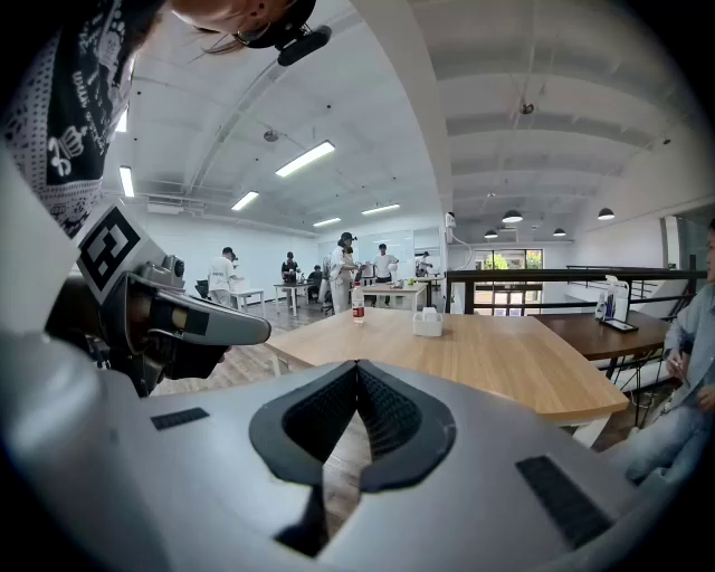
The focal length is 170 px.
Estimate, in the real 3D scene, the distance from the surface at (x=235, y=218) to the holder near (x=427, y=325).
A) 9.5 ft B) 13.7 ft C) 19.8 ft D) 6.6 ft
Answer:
C) 19.8 ft
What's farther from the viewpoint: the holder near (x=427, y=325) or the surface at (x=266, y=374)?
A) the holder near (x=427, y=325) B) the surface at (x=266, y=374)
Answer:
B) the surface at (x=266, y=374)
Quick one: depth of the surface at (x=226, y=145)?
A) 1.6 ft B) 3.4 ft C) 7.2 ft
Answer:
C) 7.2 ft
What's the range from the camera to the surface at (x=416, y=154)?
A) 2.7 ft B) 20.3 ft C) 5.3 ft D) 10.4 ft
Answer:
D) 10.4 ft
